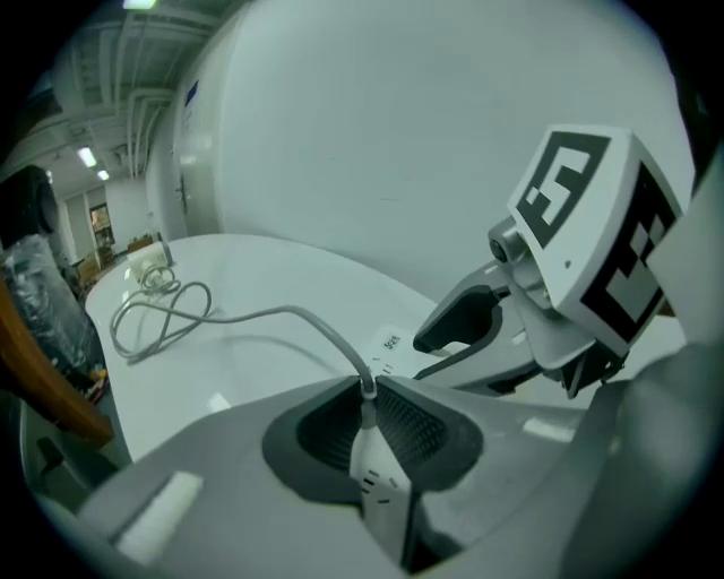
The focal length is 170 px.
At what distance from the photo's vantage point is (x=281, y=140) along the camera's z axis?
1.260ft

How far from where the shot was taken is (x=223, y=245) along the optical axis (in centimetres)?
45.0

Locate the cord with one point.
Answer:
(272,312)

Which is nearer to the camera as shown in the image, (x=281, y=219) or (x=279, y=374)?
(x=279, y=374)

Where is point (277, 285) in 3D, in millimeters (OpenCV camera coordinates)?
(-164, -11, 301)

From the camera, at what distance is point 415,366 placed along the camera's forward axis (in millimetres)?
157

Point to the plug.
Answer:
[379, 481]

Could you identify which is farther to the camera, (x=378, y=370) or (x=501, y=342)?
(x=378, y=370)

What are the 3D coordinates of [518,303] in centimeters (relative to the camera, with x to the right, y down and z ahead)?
(9.5, 0.8, 8.4)

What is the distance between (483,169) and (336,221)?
35.9cm

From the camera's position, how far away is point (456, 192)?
291 mm

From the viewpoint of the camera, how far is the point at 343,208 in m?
0.41

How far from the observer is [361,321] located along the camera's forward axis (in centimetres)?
25.0

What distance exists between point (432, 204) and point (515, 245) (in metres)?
0.29

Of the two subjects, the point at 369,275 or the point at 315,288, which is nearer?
the point at 315,288

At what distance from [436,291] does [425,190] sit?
230 millimetres

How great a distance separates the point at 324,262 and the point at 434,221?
0.27 metres

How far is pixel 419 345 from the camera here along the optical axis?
171 millimetres

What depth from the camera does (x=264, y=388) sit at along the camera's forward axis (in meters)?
0.14
